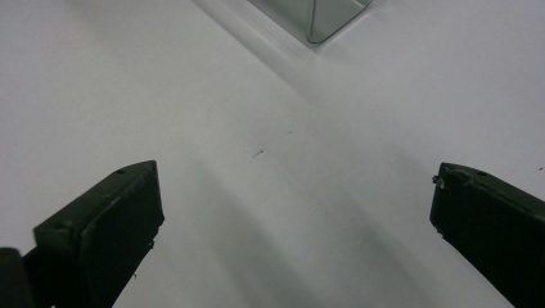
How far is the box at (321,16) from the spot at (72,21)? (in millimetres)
159 millimetres
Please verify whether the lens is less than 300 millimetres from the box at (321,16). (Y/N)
Y
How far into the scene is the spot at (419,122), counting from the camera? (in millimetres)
138 millimetres
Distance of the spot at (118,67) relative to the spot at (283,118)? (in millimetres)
102 millimetres
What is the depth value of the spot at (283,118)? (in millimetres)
144 millimetres
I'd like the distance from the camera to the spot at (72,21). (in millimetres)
179 millimetres
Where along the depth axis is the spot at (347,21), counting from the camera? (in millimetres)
165 millimetres
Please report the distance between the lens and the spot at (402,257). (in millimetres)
116 millimetres
